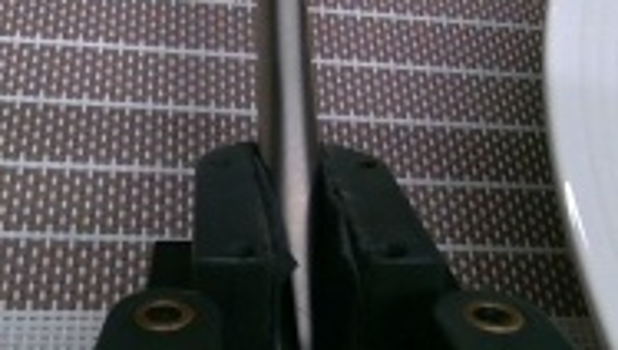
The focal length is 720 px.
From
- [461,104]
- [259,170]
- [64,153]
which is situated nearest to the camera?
[259,170]

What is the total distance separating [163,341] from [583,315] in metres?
0.087

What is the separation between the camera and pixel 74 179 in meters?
0.116

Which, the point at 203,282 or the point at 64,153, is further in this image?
the point at 64,153

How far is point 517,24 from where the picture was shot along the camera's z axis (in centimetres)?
15.9

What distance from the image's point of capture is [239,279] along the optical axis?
0.072m

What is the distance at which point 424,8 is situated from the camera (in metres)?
0.155

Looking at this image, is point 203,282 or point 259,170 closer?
point 203,282

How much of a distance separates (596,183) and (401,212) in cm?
3.1

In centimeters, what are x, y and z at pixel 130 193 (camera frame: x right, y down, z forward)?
(-3.0, 0.3, 11.7)

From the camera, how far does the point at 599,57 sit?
111mm

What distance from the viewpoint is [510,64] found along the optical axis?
153 millimetres

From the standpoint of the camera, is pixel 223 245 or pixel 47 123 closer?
pixel 223 245

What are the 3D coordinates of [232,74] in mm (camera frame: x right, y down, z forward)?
(-15, -19, 134)

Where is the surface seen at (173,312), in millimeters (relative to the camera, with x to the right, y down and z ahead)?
(-14, 14, 70)

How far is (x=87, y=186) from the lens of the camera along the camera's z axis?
11.6 centimetres

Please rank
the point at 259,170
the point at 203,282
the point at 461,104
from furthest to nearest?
the point at 461,104 → the point at 259,170 → the point at 203,282

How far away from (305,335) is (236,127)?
0.052 meters

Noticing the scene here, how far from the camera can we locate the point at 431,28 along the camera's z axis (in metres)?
0.152

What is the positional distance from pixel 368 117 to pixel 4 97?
6.6cm

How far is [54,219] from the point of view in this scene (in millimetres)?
112
